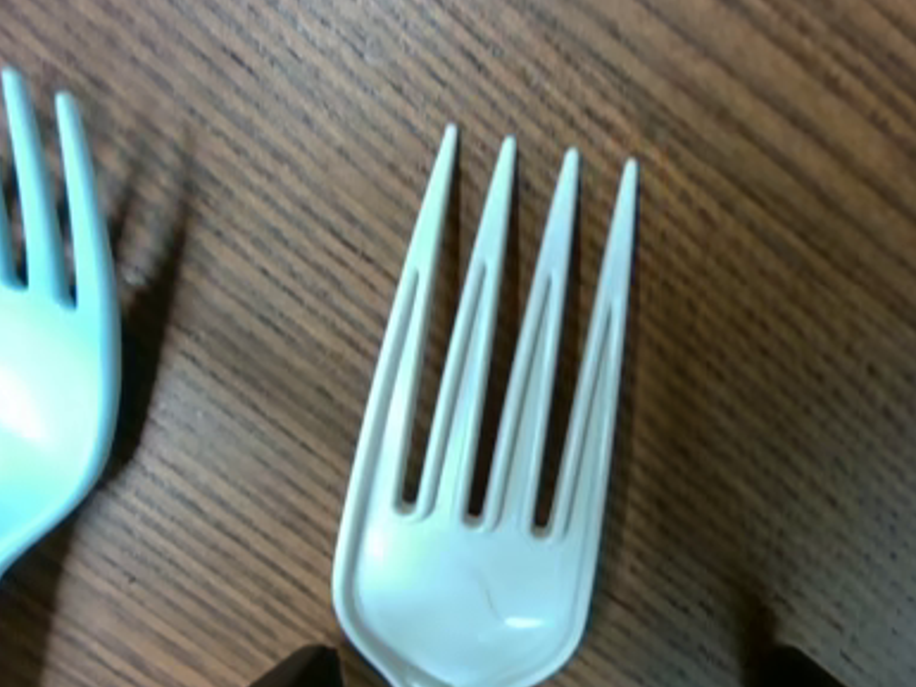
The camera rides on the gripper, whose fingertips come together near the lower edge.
### Are my fingertips within 0.1 metres of the white plastic fork at column 1, row 348?
Yes.

